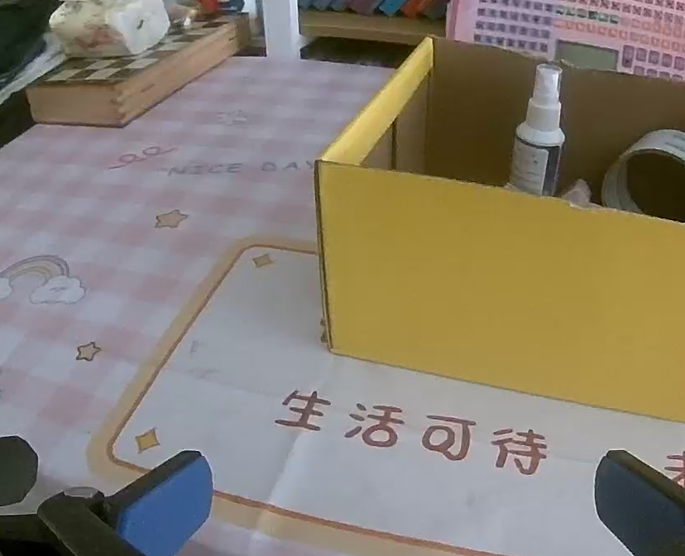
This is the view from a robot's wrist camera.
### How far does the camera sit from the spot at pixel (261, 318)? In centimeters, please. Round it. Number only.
38

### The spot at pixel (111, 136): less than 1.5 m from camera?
Yes.

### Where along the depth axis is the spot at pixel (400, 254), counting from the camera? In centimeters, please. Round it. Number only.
29

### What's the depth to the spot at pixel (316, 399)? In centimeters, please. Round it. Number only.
32

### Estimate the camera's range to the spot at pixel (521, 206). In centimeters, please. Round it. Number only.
25

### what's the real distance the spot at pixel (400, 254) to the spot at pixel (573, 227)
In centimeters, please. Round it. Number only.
8

